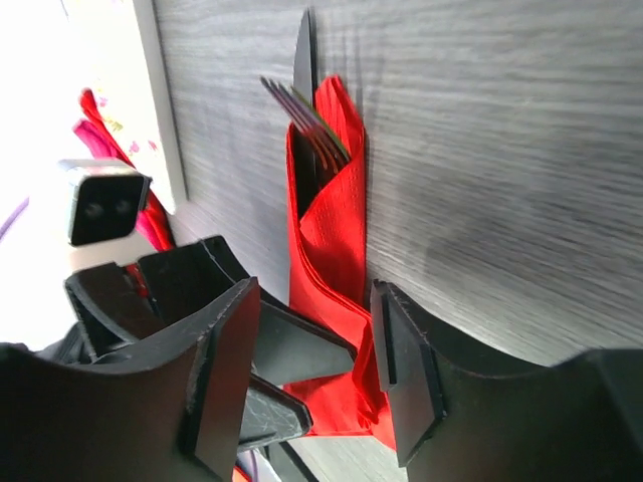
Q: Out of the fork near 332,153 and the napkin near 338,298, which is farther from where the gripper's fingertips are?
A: fork
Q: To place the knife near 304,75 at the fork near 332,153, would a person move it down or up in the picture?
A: down
